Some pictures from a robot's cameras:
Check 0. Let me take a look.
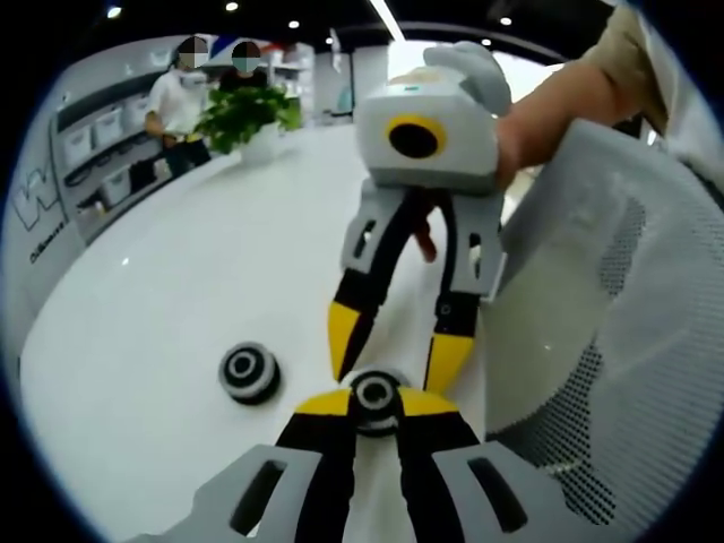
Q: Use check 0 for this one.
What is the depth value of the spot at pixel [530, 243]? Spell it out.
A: Eight inches
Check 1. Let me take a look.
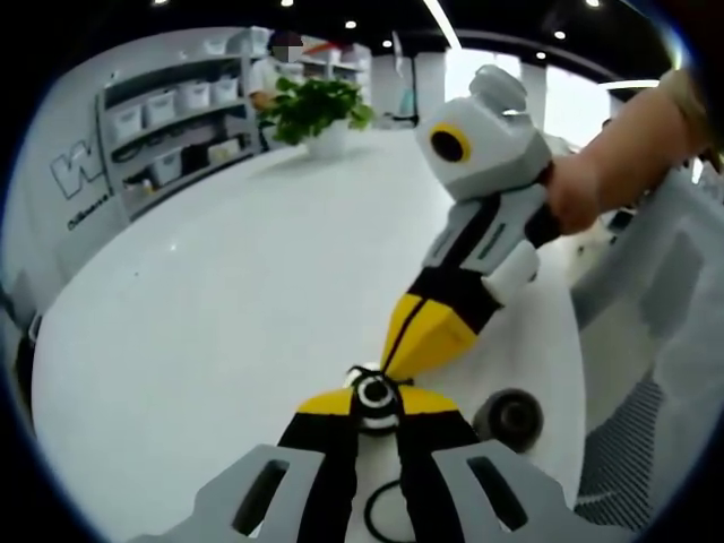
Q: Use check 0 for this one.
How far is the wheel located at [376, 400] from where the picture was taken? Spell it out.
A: Five inches
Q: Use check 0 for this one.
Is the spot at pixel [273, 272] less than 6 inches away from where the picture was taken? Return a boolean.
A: False
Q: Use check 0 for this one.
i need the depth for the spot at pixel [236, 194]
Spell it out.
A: Eighteen inches
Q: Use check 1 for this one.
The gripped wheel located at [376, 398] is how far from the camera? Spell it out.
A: Five inches
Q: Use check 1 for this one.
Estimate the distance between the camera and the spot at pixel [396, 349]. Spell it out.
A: Five inches
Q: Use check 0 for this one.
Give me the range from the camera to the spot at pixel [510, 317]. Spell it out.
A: Eight inches
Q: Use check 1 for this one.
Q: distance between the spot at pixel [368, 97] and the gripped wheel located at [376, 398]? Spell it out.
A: One hundred ninety-three inches
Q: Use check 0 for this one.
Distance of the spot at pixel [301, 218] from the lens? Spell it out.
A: Thirteen inches
